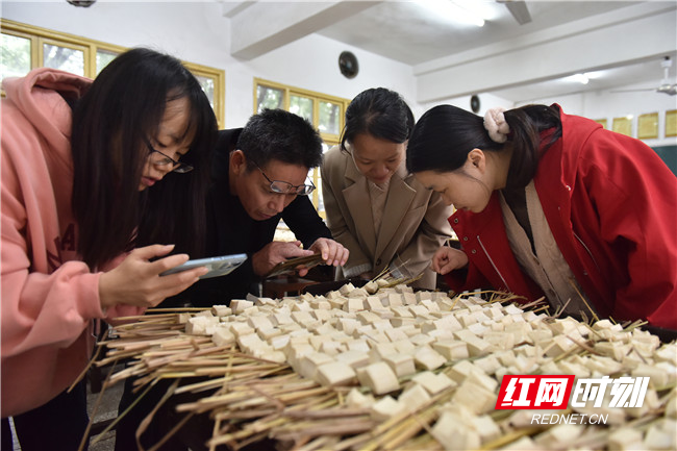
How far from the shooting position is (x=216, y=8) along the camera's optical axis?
235 inches

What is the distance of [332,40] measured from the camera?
297 inches

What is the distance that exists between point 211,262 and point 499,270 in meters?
1.13

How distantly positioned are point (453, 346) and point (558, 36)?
7514 mm

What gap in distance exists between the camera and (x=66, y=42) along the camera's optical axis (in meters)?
4.89

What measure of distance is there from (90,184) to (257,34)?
206 inches

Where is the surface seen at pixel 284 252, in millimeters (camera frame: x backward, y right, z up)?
(-1921, -236, -119)

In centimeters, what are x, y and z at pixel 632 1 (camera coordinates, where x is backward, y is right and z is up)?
(-600, 404, 308)

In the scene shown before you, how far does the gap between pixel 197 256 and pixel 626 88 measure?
12884 mm

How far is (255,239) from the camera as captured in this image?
7.38 ft

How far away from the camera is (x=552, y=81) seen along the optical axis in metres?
10.2

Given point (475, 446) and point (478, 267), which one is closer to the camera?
point (475, 446)

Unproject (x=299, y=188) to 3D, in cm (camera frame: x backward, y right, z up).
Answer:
(-191, -17, 16)

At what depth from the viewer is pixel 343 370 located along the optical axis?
0.81m

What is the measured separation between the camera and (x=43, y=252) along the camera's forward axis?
109 cm

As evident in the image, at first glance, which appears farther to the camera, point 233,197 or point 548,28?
point 548,28

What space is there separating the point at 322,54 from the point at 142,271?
7.08 metres

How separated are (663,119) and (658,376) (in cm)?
1255

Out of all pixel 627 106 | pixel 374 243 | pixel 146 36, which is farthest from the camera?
pixel 627 106

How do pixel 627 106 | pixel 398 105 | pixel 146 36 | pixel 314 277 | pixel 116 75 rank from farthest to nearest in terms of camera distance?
pixel 627 106 > pixel 146 36 > pixel 314 277 > pixel 398 105 > pixel 116 75

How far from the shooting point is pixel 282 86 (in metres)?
6.89

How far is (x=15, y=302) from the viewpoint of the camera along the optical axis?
36.0 inches

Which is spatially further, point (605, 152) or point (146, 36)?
point (146, 36)
